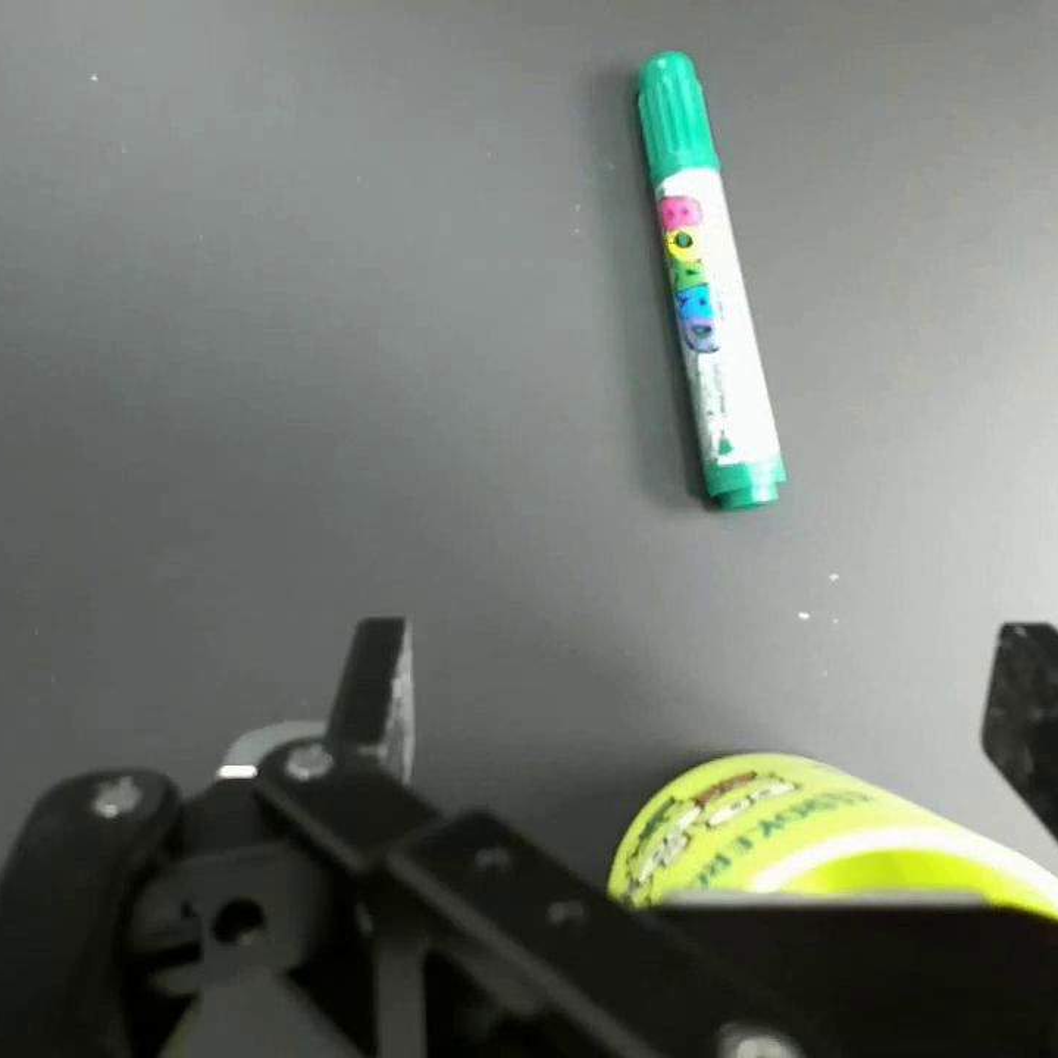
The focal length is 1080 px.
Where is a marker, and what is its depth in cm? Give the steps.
Location: (711, 324)
Opposite edges: (669, 287), (743, 274)
Span in pixels = sqrt((743 - 669)^2 + (287 - 274)^2) = 75 px
Real span ≈ 1.9 cm
Depth = focal length * real span / span in pixels = 1080 * 1.9 / 75 = 27.4 cm
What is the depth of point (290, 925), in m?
0.116
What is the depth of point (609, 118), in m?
0.291
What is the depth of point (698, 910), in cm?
9.6
